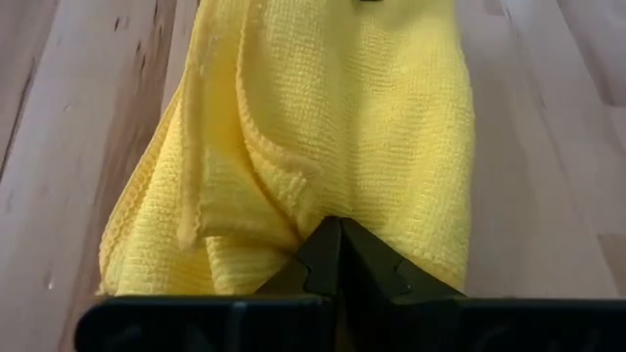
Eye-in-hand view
camera range to the surface at 325,157 (m):
0.094
depth of the surface at 361,177 (m):
0.100
dist the surface at 165,232 to the surface at 71,107 (m):
0.048
viewer distance to the surface at 52,83 (m):
0.093
depth of the surface at 71,107 (m):
0.092
the surface at 165,232 depth from viewpoint (m):
0.084
